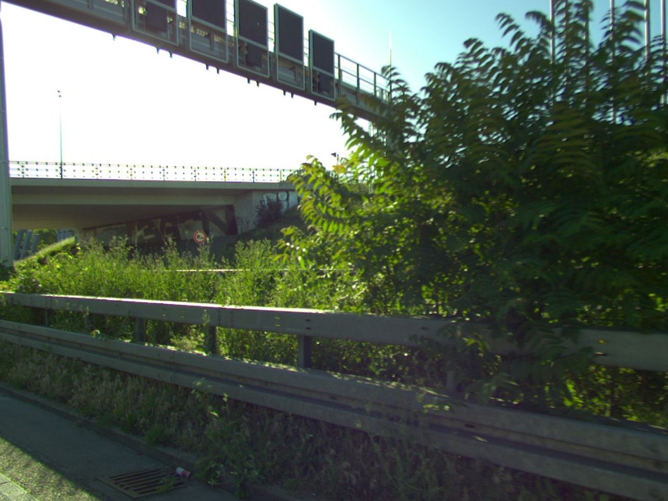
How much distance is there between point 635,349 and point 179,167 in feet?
123

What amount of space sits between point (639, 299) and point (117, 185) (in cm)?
3702

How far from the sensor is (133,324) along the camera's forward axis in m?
6.73

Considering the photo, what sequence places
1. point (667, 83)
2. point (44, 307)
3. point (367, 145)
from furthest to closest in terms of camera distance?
1. point (44, 307)
2. point (367, 145)
3. point (667, 83)

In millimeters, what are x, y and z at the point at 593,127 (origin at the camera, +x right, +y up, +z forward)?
(1252, 579, 2541)

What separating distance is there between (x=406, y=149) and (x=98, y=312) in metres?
4.37

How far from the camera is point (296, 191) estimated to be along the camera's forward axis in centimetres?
4158

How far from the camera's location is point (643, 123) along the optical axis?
279cm

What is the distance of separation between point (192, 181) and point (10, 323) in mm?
31348

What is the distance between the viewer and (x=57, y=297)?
678 centimetres

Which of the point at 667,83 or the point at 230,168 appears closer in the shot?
the point at 667,83

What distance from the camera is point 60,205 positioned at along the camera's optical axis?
37584mm

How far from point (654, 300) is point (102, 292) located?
6676 mm

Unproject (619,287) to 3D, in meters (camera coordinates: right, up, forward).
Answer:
(1.48, -0.19, 2.70)

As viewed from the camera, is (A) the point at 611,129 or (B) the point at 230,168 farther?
(B) the point at 230,168

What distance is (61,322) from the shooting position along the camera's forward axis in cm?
779

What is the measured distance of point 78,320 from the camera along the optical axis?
6.89m

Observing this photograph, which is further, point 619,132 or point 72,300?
point 72,300

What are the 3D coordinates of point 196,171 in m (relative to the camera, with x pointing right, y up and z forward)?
(-10.27, 5.74, 37.62)

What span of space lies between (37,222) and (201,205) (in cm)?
2161

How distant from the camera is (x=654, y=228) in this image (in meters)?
2.49

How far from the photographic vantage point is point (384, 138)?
10.8ft

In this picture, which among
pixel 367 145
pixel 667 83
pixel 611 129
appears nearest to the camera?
pixel 667 83
